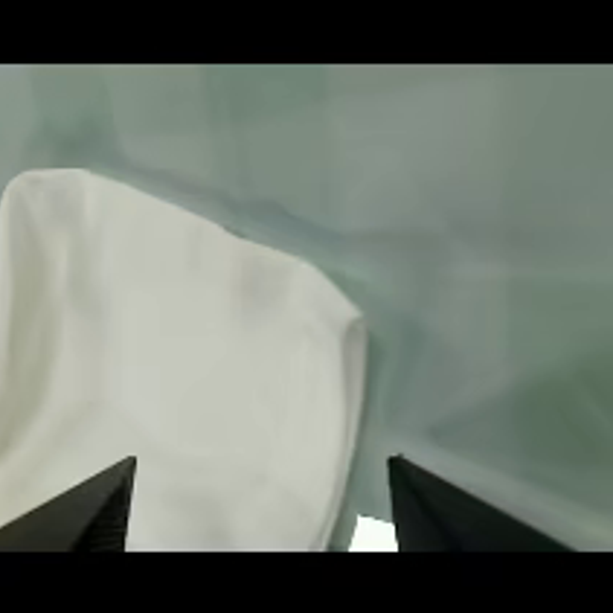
Prompt: The spot at x=399, y=291: more than 0.3 meters from the lens or not? Reply YES or NO.
Response: NO

Prompt: What is the depth value of the spot at x=326, y=509?
Response: approximately 0.200 meters

Prompt: From the camera, how far is the spot at x=42, y=530?
Response: approximately 0.134 meters

Prompt: Of the two, the spot at x=233, y=103 and the spot at x=477, y=347, which is closest to the camera?
Response: the spot at x=477, y=347

Prompt: What distance separates the spot at x=42, y=530 from the spot at x=233, y=103?
Response: approximately 0.117 meters

